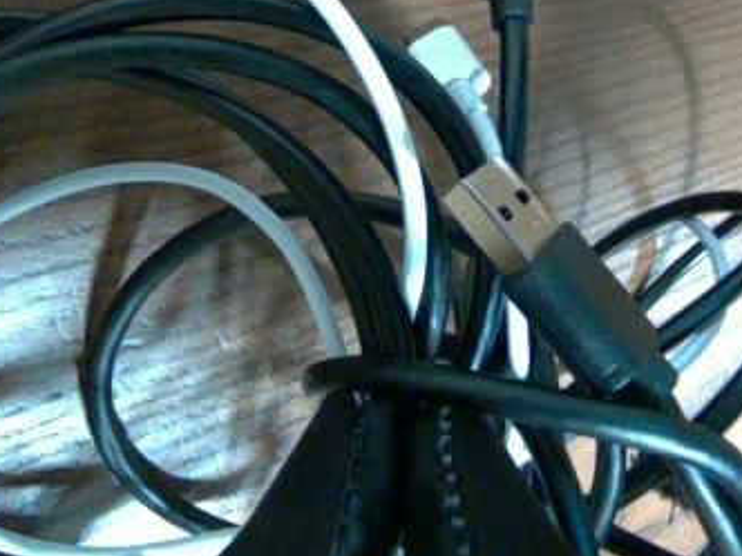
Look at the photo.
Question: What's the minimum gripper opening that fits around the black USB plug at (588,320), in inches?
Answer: 0.5in

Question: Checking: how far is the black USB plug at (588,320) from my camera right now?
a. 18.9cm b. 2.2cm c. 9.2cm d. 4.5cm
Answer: c

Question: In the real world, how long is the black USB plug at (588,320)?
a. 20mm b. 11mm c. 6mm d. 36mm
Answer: d

